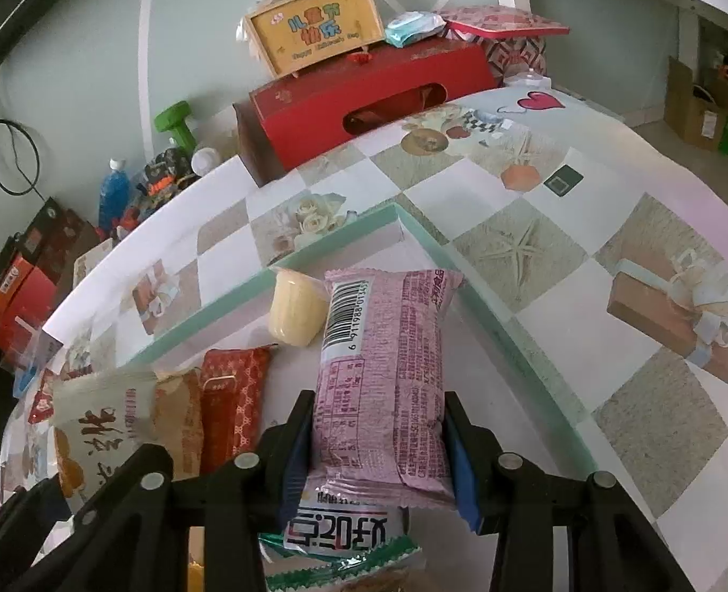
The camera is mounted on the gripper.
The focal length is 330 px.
Between the spot at 532,415 and the spot at 119,423, the one that comes first in depth is the spot at 119,423.
Between the spot at 438,413 and the spot at 253,47, the one that comes first in depth is the spot at 438,413.
Between the pink barcode packet at 381,379 and the spot at 292,284, the one that comes first in depth is the pink barcode packet at 381,379.
Between the spot at 196,222 and the spot at 582,457, the one that comes first in depth is the spot at 582,457.
A straight line from the spot at 292,284 to the pink barcode packet at 381,379 would be 0.089 m long.
The spot at 438,413 and the spot at 196,222 sit about 0.350 m from each other.
Measured point to point, the spot at 532,415 and the spot at 253,47 are 0.655 m apart.
